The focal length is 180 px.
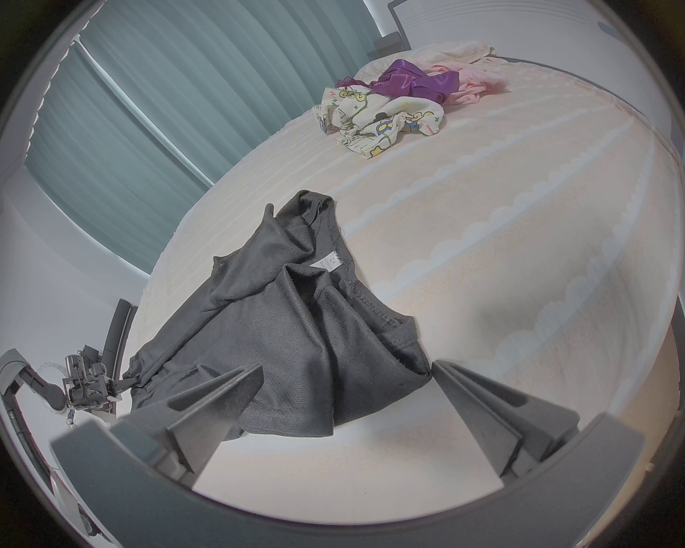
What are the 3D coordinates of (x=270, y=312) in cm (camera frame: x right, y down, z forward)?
(-5.8, 3.2, 14.5)

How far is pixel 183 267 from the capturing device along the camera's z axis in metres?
0.412

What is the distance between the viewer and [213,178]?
130.2 cm

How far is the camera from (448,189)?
14.5 cm

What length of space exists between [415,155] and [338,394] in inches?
9.83

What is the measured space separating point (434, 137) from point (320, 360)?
11.13 inches

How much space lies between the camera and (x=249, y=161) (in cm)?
73.8

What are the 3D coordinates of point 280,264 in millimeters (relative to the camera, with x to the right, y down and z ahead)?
(-59, -9, 174)

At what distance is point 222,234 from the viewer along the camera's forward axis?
1.165 ft

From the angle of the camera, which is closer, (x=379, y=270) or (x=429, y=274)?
(x=429, y=274)

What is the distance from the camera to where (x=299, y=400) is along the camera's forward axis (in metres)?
0.099

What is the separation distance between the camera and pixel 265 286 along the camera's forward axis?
0.579ft

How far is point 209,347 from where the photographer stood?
0.172 m

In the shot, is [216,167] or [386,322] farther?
[216,167]

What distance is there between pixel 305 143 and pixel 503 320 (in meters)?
0.530

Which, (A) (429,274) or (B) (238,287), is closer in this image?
(A) (429,274)

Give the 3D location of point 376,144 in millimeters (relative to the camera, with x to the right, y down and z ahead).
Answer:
(47, -174, 215)

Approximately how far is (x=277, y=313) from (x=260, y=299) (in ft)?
0.108

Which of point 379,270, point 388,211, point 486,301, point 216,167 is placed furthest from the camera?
point 216,167

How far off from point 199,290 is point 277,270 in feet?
0.607

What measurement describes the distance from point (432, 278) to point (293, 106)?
1.670 m

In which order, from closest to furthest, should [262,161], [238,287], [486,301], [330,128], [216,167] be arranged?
[486,301], [238,287], [330,128], [262,161], [216,167]

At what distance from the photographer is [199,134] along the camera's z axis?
998mm
